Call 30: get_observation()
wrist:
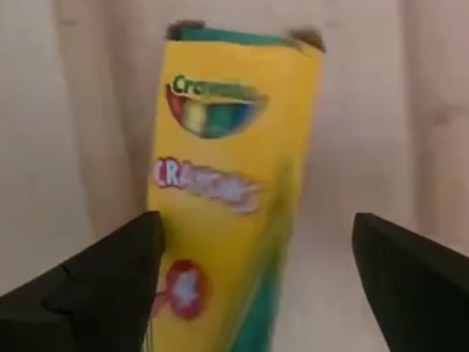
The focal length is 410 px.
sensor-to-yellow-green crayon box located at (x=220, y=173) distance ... 10.0 centimeters
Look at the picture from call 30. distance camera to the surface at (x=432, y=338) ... 7.5 centimeters
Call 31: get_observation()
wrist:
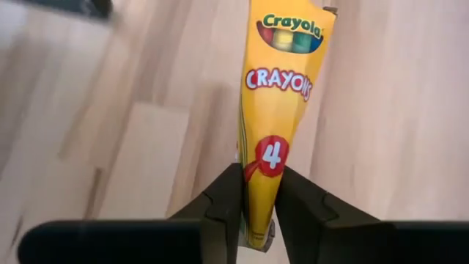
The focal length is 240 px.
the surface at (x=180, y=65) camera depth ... 17.7 centimeters
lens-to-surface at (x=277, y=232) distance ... 16.2 centimeters
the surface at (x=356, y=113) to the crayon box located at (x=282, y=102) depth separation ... 9.1 centimeters
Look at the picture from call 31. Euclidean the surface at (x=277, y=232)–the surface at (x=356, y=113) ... 10.5 centimeters
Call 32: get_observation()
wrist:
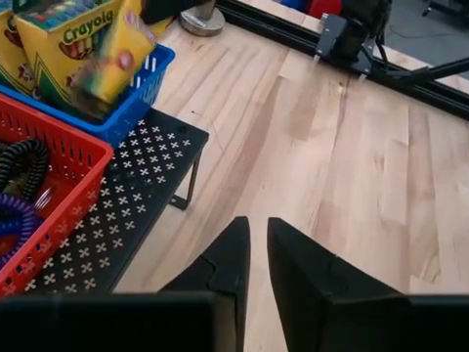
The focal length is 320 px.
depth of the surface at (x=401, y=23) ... 308.5 centimeters
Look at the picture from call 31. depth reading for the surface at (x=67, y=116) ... 16.6 centimeters
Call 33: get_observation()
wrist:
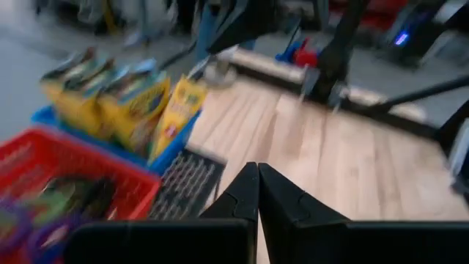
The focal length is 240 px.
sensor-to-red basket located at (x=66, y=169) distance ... 25.6 centimeters
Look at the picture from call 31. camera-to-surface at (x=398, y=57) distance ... 18.9 centimeters
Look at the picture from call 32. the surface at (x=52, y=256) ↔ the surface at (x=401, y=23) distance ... 369.5 centimeters
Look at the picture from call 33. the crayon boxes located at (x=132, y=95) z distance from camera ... 23.5 centimeters
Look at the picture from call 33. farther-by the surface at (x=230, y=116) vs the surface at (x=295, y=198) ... 55.0 centimeters
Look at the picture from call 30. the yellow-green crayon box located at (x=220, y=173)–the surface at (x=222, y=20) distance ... 4.1 centimeters
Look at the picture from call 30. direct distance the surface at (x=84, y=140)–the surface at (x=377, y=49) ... 8.4 centimeters
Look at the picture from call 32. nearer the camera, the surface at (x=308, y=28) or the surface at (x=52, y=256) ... The surface at (x=52, y=256)
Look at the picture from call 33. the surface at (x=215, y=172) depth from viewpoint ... 30.8 centimeters
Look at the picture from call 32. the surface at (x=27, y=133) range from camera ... 21.8 centimeters
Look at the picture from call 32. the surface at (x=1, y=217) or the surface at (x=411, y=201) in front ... The surface at (x=1, y=217)
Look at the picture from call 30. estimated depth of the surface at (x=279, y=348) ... 12.6 centimeters
